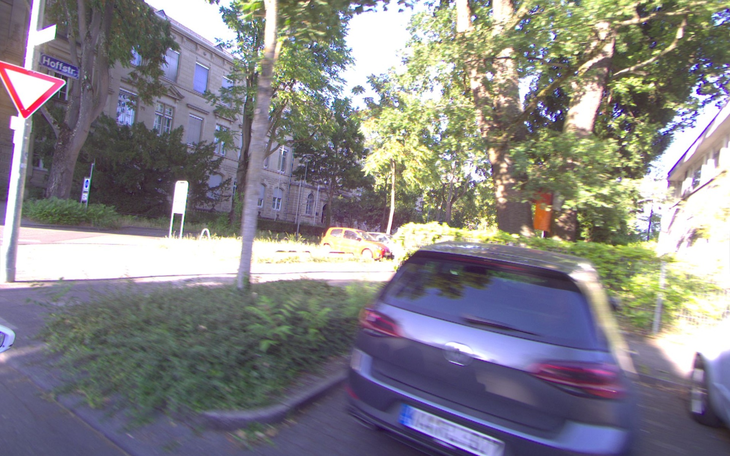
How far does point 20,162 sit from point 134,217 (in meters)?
11.2

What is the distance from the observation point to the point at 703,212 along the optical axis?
20.8ft

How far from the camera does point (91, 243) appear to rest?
12.6 metres

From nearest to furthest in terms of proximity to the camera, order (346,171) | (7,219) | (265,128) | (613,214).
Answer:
1. (265,128)
2. (613,214)
3. (7,219)
4. (346,171)

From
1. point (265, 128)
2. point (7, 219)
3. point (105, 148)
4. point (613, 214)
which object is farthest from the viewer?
point (105, 148)

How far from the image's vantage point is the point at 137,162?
83.5 feet

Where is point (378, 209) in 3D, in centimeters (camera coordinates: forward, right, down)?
(5354, 176, -386)

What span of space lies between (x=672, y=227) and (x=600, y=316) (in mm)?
20950

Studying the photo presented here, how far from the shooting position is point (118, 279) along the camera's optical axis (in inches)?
272

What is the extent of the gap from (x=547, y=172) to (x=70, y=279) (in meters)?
10.2

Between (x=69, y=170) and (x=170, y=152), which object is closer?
(x=69, y=170)

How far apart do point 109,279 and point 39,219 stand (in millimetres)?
12965

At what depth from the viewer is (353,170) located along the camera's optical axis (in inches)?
1308

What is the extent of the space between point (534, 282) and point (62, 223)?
20.1 metres

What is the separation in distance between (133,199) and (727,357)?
27.4 metres

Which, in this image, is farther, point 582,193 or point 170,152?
point 170,152

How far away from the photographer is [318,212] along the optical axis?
53.1 meters

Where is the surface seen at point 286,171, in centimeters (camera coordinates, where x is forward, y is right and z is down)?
(4933, -1049, -837)

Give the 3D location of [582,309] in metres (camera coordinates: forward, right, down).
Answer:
(1.99, 1.15, 0.37)

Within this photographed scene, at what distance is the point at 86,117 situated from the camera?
1761 cm

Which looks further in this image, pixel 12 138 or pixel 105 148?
pixel 12 138

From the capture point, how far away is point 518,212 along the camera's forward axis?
35.5 feet

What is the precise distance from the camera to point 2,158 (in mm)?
24035
